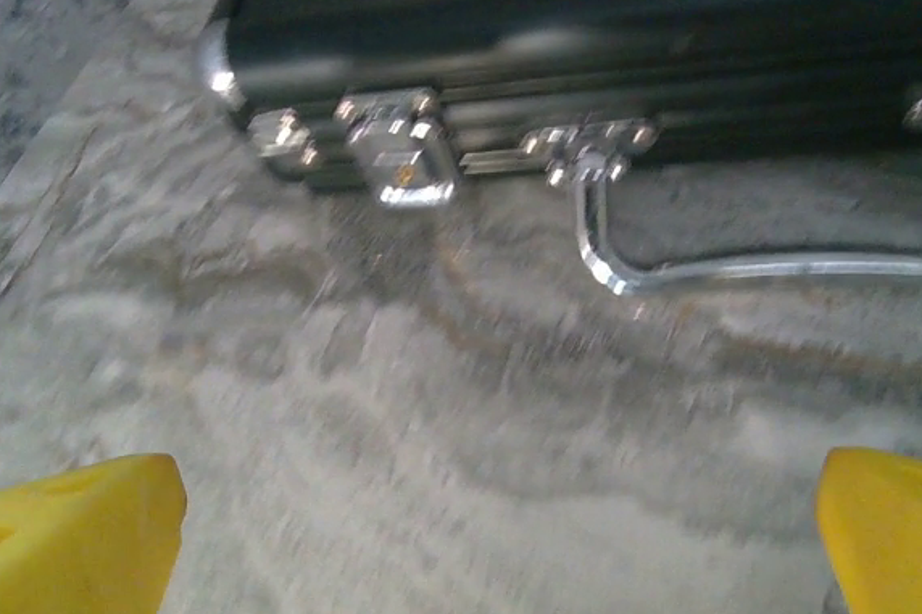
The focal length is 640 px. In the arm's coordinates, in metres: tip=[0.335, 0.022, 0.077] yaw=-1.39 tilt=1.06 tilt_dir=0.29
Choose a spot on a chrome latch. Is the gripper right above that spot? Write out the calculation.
Chrome latch: at (398, 161)
Spot straight below the gripper: (544, 558)
Offset right in the image: about -0.033 m
Offset up in the image: about 0.094 m
Image right, in the arm's axes = (cos(yaw), sin(yaw)) = (cos(-1.39), sin(-1.39)) = (0.180, -0.984)
Image up, in the arm's axes = (-sin(yaw), cos(yaw)) = (0.984, 0.180)
Move = offset right * image right + offset up * image up = -0.033 * (0.180, -0.984) + 0.094 * (0.984, 0.180) = (0.087, 0.049) m
New position = tip + move = (0.335, 0.022) + (0.087, 0.049) = (0.422, 0.071) m
Length of the move = sqrt(0.087^2 + 0.049^2) = 0.100 m
Lined up (within 0.02 m)? 0.100 >= 0.02, so no
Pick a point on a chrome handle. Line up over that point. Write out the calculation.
Chrome handle: at (785, 258)
Spot straight below the gripper: (544, 558)
Offset right in the image: about 0.066 m
Offset up in the image: about 0.065 m
Image right, in the arm's axes = (cos(yaw), sin(yaw)) = (cos(-1.39), sin(-1.39)) = (0.180, -0.984)
Image up, in the arm's axes = (-sin(yaw), cos(yaw)) = (0.984, 0.180)
Move = offset right * image right + offset up * image up = 0.066 * (0.180, -0.984) + 0.065 * (0.984, 0.180) = (0.076, -0.053) m
New position = tip + move = (0.335, 0.022) + (0.076, -0.053) = (0.411, -0.031) m
Length of the move = sqrt(0.076^2 + (-0.053)^2) = 0.093 m
Lined up before moving (within 0.02 m)? 0.093 >= 0.02, so no
